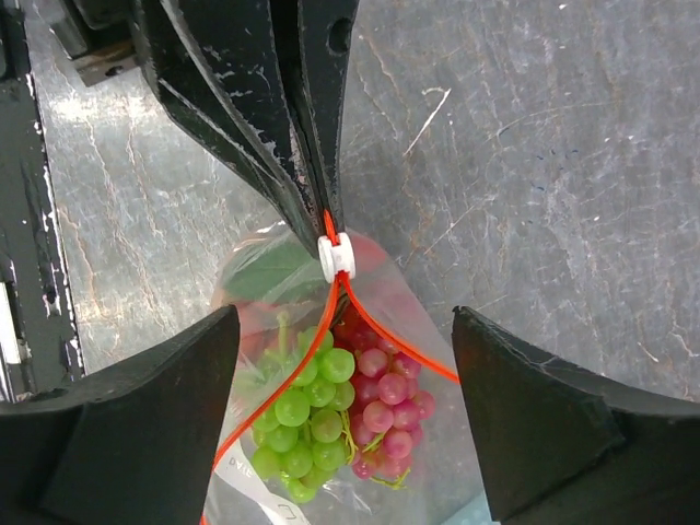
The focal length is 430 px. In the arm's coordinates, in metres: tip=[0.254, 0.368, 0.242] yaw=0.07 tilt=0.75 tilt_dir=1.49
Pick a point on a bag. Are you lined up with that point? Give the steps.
Bag: pixel (334, 491)
Spot straight below the gripper: (309, 243)
Gap right in the picture ≈ 0.022 m
Gap up in the picture ≈ -0.244 m
Picture right, in the arm's axes = (cos(yaw), sin(yaw)) = (cos(0.07), sin(0.07)) = (0.998, 0.070)
Picture up, in the arm's axes = (-sin(yaw), cos(yaw)) = (-0.070, 0.998)
Move = gap right × picture right + gap up × picture up = 0.022 × (0.998, 0.070) + (-0.244) × (-0.070, 0.998) = (0.039, -0.242) m
New position = tip + move = (0.254, 0.368) + (0.039, -0.242) = (0.293, 0.126) m
Length of the move = √(0.039² + (-0.242)²) = 0.245 m
Lined up (within 0.02 m)? 0.245 ≥ 0.02, so no
